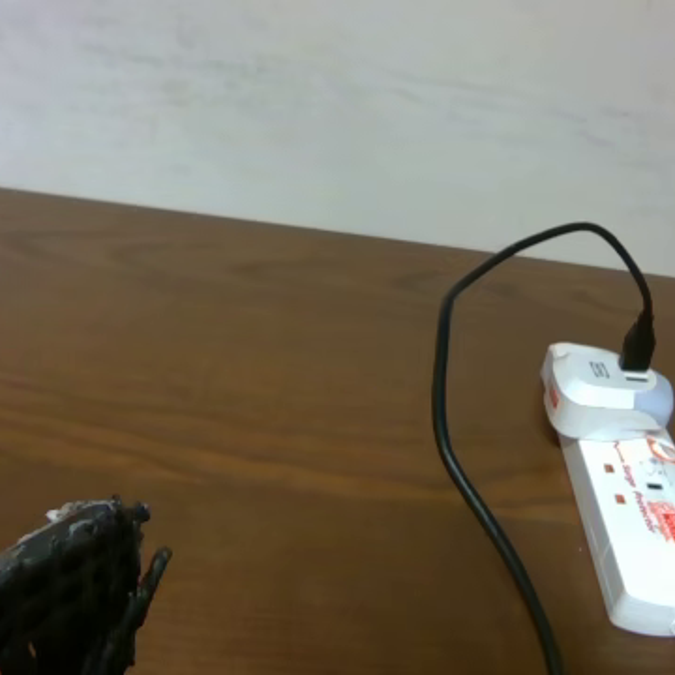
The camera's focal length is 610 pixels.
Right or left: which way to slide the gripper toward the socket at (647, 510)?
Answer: right
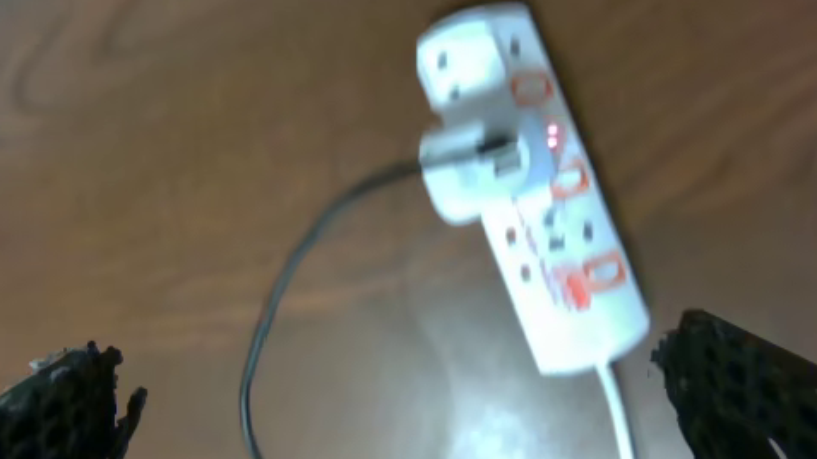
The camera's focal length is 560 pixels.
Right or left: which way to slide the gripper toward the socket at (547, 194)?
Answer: right
